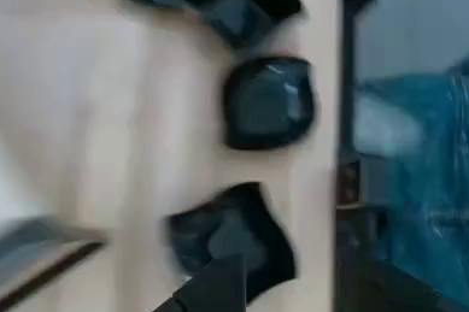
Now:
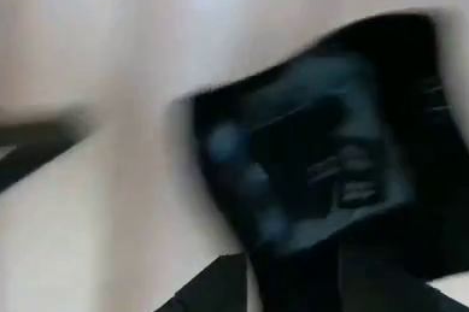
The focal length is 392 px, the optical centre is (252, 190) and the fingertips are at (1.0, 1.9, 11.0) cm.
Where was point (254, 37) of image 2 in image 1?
[190, 186]
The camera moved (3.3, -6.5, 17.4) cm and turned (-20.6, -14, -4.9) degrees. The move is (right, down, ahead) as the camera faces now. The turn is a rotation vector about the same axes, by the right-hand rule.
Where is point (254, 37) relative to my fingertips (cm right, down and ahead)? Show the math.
Match in image 1: (190, 186)
Lens distortion: small
With the camera's turn undone = (190, 186) rotated by (20.6, 14, 4.9) degrees = (293, 37)
Parallax in x = 293 - 254 = 39 px
Pixels from centre = 293 - 252 = 41 px
Depth = (focal length × move right - pixels from centre × move ahead) / parallax = (392 × 3.3 - 41 × 17.4) / 39 = (1293.6 - 713.4) / 39 = 580.2 / 39 = 14.9 cm
Right of the camera = (x - centre x) × depth / focal length = (254 - 252) × 14.9 / 392 = 0.1 cm
Down from the camera = (y - centre y) × depth / focal length = (37 - 190) × 14.9 / 392 = -5.8 cm
Offset = (right, down, depth) - fingertips = (0.1, -5.8, 14.9) - (1.0, 1.9, 11.0) = (-0.9, -7.7, 3.9) cm
Between the fingers? no
